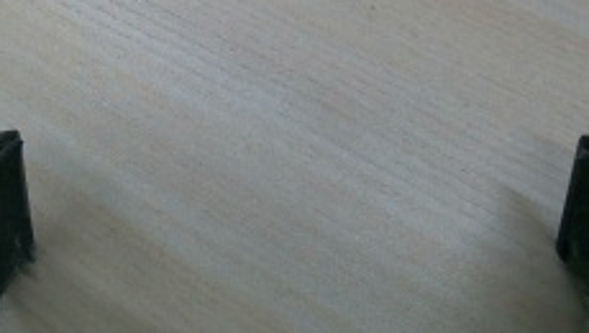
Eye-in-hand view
what is distance of point 101,139 to the camera -> 12.0 centimetres.
Work out how far point 113,203 is from the camera's viewpoint. -> 11.6 centimetres.
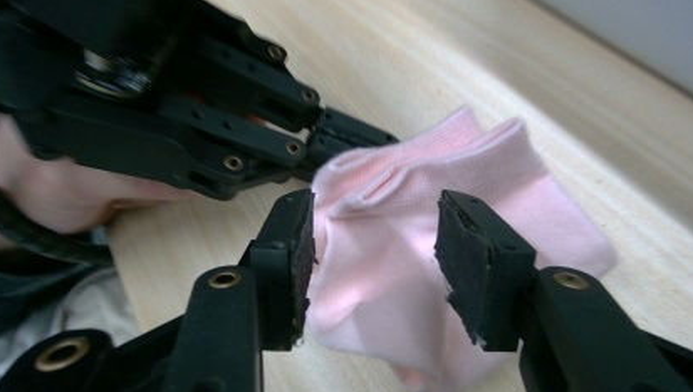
what is distance of point 574,81 to the camera -> 16.5 centimetres.
Work out how far point 34,138 is from the camera's viewpoint. -> 10.1 centimetres.
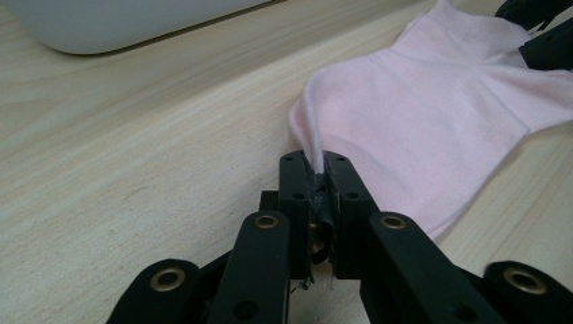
what is distance of the pink sock at 434,114 to the camera -> 13.5 centimetres.
Work out how far point 539,235 is from the camera's viewpoint. -> 11.8 centimetres.
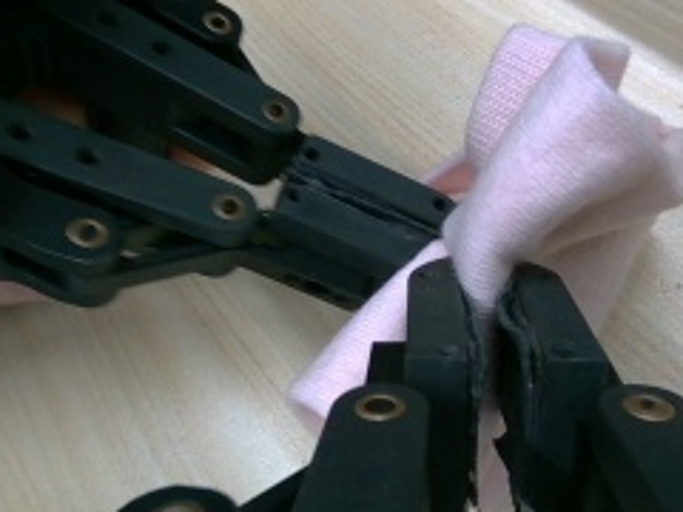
what is distance of the cloth at 564,157 to the camera -> 8.1 centimetres.
Work out how far point 488,189 is from the camera's viewpoint. -> 8.8 centimetres.
